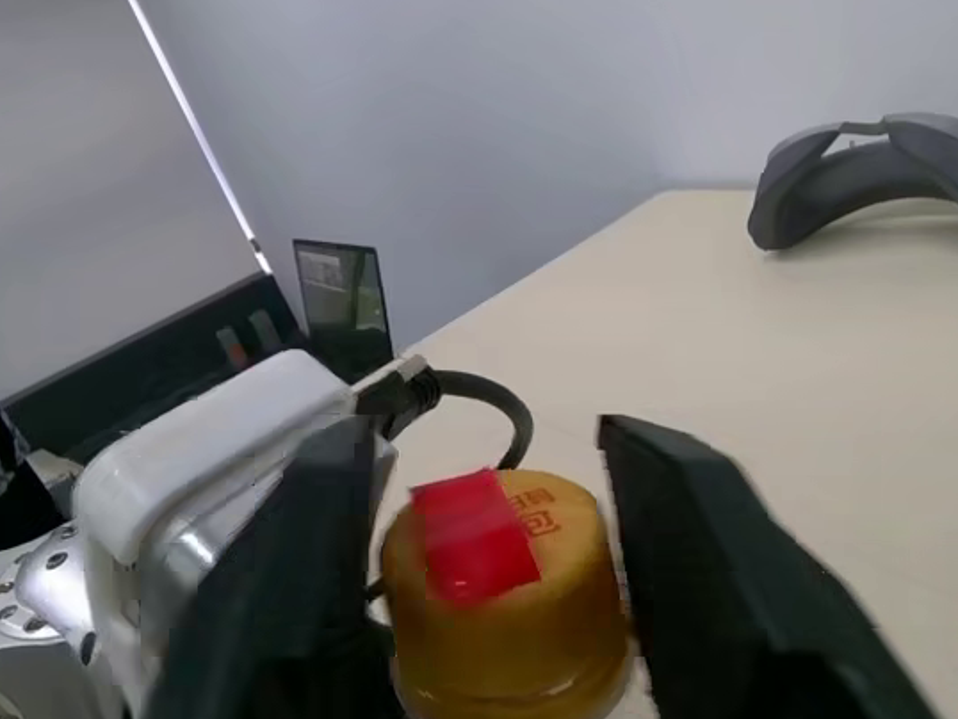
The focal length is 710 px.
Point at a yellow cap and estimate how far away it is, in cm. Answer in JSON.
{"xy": [522, 666], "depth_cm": 7.9}
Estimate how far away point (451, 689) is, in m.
0.081
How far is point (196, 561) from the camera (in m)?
0.100
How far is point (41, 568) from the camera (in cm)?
18.9
